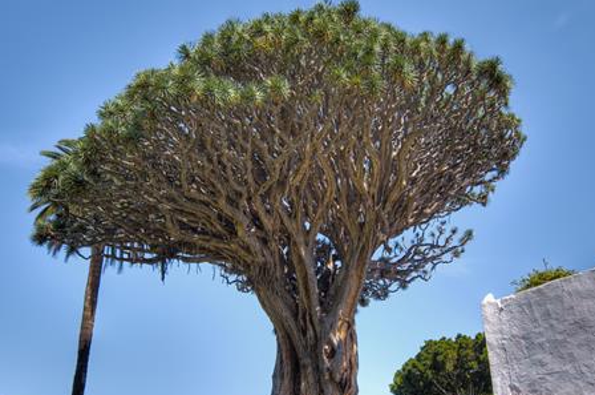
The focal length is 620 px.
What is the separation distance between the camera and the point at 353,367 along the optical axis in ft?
59.2

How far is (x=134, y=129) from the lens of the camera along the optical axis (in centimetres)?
1691

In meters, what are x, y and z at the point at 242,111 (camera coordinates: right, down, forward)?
(-1.49, -2.33, 16.82)

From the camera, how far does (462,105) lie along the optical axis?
1910cm

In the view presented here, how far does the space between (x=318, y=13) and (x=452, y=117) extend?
17.3 feet

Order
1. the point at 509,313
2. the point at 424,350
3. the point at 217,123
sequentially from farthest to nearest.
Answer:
the point at 424,350
the point at 217,123
the point at 509,313

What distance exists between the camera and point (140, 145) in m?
17.2

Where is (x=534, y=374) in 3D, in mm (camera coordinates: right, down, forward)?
(3920, 2919, 9978)

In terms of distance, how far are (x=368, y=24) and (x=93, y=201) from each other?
31.8 ft

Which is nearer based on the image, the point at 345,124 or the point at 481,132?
the point at 345,124

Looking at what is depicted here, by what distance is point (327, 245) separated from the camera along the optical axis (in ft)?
66.4

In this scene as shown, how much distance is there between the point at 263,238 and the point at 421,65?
22.6ft

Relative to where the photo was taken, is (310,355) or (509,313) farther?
(310,355)

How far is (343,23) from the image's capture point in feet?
58.4

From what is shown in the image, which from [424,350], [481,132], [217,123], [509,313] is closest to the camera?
[509,313]

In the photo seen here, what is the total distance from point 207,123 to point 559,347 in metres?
10.5

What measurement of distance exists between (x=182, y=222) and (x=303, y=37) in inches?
272

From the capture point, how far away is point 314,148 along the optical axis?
17104 mm

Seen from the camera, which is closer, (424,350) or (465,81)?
(465,81)

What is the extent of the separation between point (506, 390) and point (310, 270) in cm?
868

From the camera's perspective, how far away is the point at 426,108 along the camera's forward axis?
18.1 meters

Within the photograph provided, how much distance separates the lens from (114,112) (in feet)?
57.8

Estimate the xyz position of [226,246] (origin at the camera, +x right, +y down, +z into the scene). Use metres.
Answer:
(-2.19, 1.51, 19.00)
